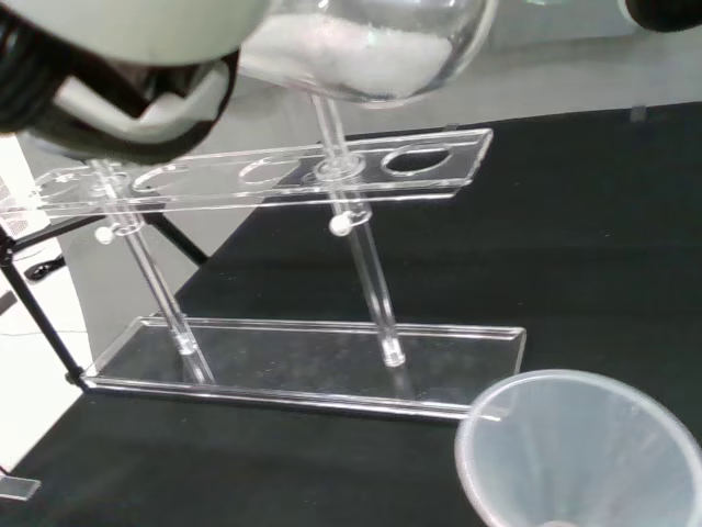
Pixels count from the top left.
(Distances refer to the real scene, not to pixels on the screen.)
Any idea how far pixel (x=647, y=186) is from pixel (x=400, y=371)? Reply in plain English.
The direct distance between pixel (x=647, y=186) and pixel (x=400, y=371) works out to 13.7in.
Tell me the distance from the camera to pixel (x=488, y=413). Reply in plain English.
The estimated depth of pixel (x=488, y=413) from the camera is 10.8in.
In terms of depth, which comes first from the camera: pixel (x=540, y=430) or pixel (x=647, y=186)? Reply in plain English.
Depth-wise, of pixel (x=540, y=430) and pixel (x=647, y=186), the nearer is pixel (x=540, y=430).
